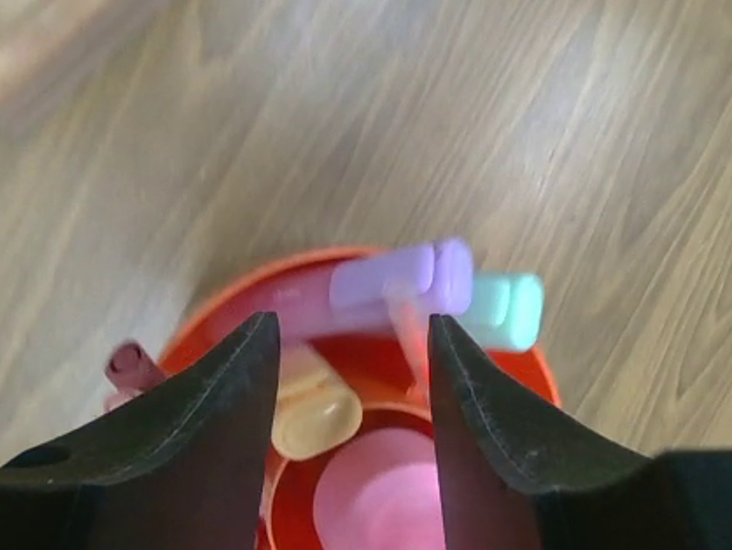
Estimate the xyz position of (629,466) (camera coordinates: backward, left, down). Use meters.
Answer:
(-0.069, -0.026, 0.019)

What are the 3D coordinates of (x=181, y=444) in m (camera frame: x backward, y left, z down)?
(-0.081, 0.021, 0.019)

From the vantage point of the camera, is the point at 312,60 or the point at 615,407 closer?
the point at 312,60

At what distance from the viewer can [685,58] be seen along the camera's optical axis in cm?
32.8

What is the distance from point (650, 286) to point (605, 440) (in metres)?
0.284

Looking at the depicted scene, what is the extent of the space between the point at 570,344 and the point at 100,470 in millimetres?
295

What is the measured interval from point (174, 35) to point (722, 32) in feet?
0.862

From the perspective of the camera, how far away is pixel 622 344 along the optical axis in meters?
0.341

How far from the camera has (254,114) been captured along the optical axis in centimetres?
29.8

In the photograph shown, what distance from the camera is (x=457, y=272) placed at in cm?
19.3

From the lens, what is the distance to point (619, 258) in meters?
0.335

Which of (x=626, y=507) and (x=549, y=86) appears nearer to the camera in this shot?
(x=626, y=507)

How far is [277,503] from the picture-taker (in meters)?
0.186

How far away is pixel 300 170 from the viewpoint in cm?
30.5

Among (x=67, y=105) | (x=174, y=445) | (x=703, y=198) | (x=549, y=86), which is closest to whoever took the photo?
(x=174, y=445)

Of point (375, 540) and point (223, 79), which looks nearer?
point (375, 540)

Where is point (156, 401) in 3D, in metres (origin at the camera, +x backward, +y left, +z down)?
(-0.096, 0.029, 0.017)

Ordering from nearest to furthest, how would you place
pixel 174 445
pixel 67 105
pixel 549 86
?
pixel 174 445, pixel 67 105, pixel 549 86

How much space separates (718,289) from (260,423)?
0.983 ft

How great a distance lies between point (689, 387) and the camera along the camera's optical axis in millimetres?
350

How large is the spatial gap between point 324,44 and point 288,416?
19.0 centimetres

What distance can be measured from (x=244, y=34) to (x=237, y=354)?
21.5 cm

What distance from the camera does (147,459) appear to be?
0.074m
